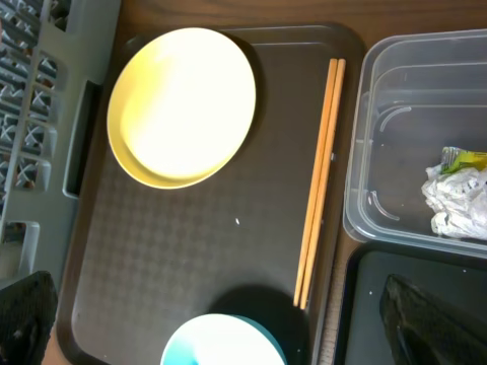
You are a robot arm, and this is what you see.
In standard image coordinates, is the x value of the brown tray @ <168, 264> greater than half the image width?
no
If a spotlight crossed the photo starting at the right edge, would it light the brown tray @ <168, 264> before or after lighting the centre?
after
